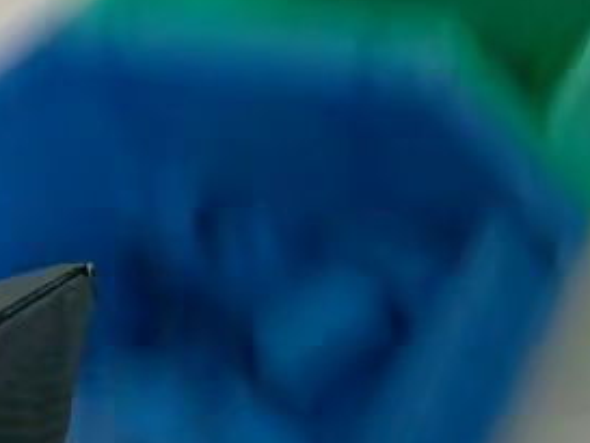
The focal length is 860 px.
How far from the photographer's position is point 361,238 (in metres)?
0.243

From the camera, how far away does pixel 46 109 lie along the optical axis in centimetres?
25.0

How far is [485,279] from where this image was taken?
19.6 centimetres

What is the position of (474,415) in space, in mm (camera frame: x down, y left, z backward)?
(42, -39, -181)

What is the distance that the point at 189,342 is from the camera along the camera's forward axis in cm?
25.2

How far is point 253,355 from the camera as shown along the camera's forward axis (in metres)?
0.236

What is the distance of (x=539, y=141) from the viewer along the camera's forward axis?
22.0 centimetres

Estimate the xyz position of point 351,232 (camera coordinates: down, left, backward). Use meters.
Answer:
(0.003, -0.016, -0.245)

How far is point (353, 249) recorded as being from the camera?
0.242 m

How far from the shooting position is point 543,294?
206 mm

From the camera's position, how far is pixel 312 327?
0.748 ft

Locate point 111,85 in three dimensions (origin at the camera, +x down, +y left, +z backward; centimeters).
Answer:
(-4.1, 5.5, -25.9)

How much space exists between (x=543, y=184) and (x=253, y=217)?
9.0cm
